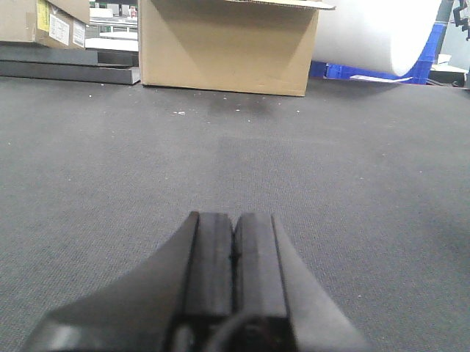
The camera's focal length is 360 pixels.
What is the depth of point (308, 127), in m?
0.715
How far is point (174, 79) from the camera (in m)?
0.922
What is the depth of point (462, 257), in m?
0.352
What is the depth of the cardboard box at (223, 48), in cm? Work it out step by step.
Actual size ≈ 43.4 cm
Edges: (139, 48), (313, 48)
Apparent size = 313 − 139 = 174 px
Distance = focal length × actual size ÷ apparent size = 360 × 43.4 ÷ 174 = 89.8 cm
